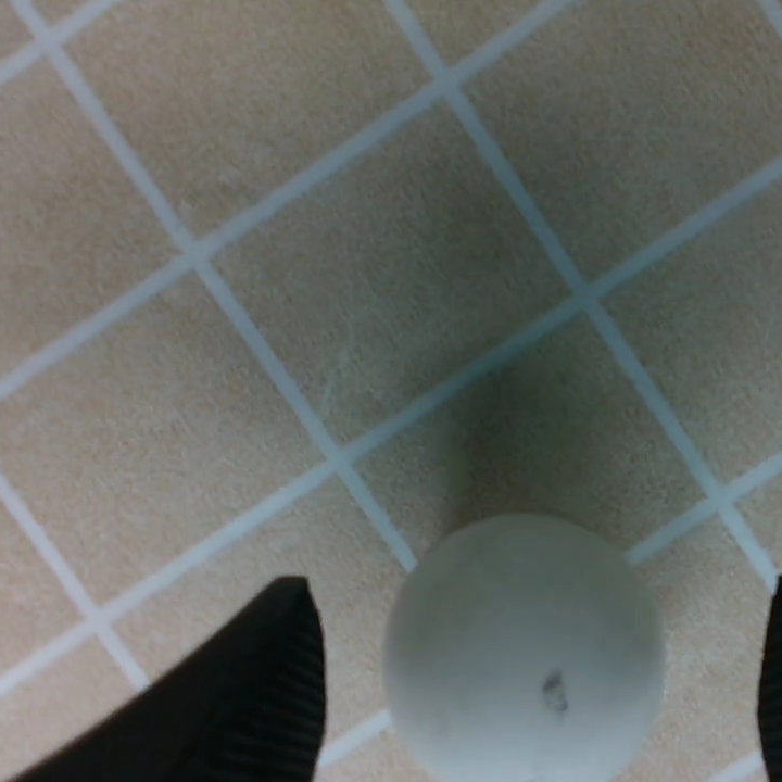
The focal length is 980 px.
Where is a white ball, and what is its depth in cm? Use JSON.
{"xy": [521, 639], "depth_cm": 11.9}
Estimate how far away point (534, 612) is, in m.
0.12
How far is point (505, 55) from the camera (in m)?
0.15
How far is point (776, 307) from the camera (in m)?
0.15
